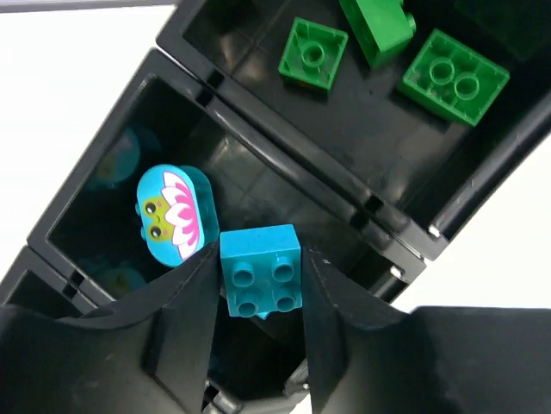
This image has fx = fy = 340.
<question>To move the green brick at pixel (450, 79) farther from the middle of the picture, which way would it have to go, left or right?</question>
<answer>right</answer>
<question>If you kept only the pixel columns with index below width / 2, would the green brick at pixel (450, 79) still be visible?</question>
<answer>no</answer>
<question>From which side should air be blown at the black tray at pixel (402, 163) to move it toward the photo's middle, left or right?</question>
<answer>right</answer>
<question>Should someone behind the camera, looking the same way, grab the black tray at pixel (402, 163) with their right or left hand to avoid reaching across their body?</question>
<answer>right</answer>
